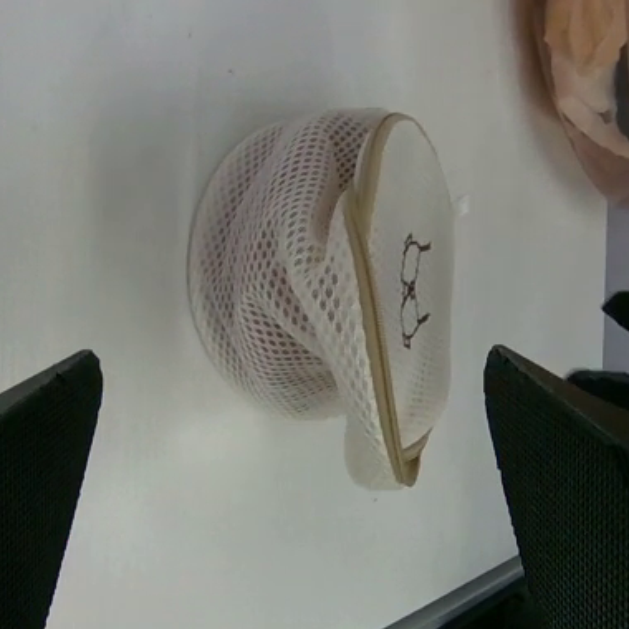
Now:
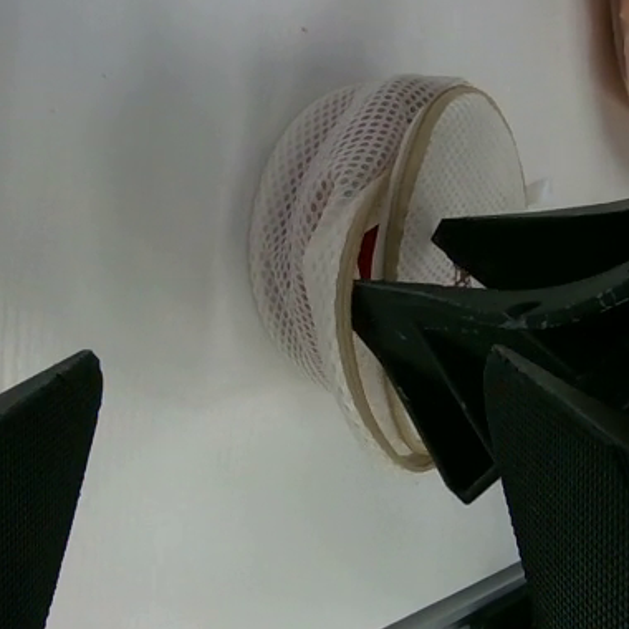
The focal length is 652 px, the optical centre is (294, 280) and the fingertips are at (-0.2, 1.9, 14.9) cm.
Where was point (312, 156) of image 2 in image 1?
[244, 198]
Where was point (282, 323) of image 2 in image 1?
[225, 352]
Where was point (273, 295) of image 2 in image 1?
[215, 326]
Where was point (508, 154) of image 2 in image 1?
[436, 177]
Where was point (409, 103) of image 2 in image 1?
[335, 139]
